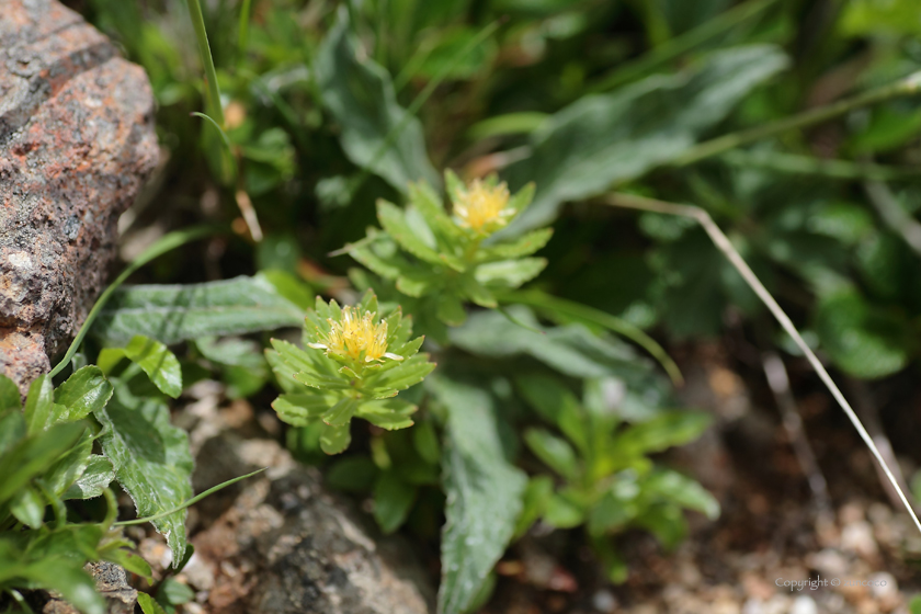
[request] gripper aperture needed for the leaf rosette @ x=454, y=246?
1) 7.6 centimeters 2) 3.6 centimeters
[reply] 2
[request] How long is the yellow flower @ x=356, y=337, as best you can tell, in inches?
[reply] 0.5 inches
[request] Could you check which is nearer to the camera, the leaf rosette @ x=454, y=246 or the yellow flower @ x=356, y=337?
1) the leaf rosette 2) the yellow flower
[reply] 2
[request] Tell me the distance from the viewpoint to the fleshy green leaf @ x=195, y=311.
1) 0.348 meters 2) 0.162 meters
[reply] 2
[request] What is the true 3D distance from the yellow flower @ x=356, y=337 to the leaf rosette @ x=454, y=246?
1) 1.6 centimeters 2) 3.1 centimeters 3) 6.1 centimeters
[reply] 2
